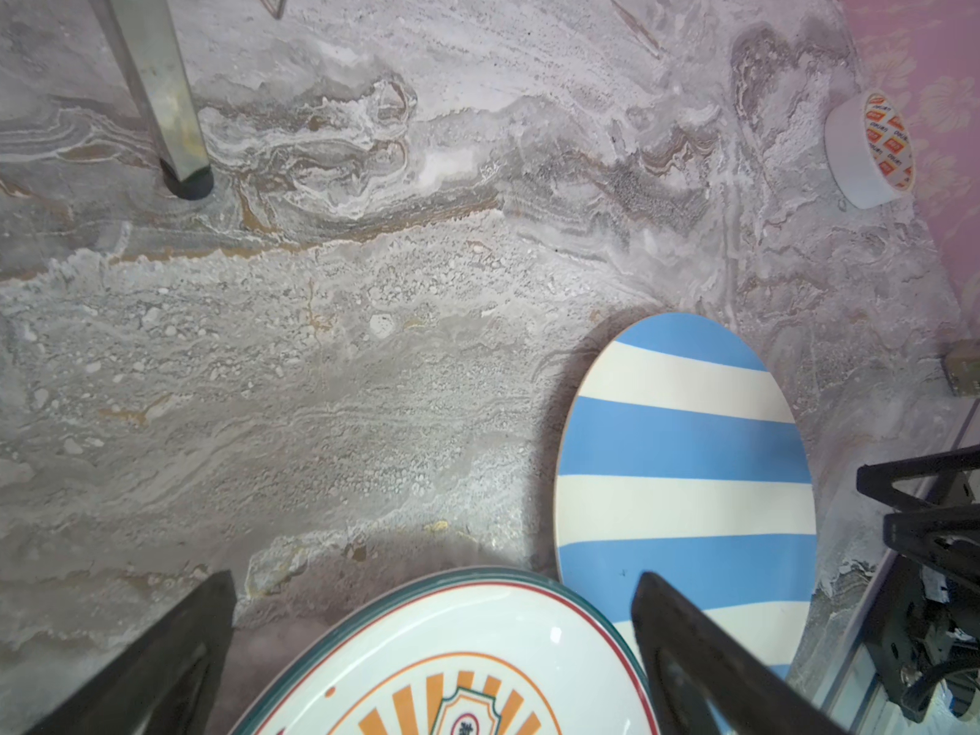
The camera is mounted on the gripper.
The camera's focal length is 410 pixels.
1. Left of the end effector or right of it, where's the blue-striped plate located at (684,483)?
Right.
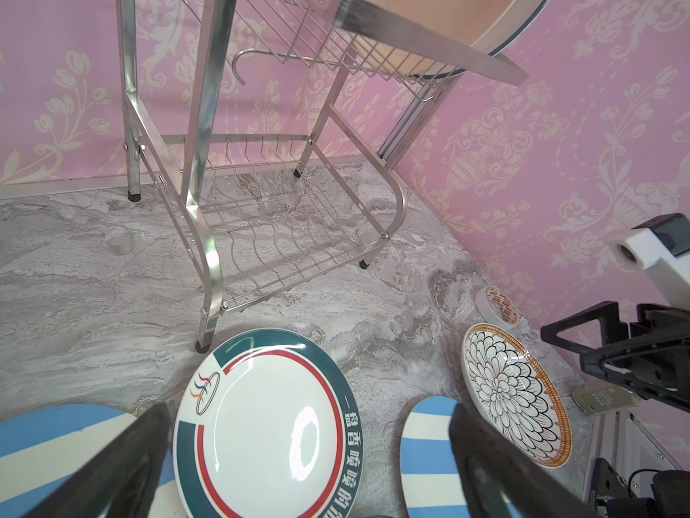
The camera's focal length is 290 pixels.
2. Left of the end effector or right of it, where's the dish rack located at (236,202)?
Left.
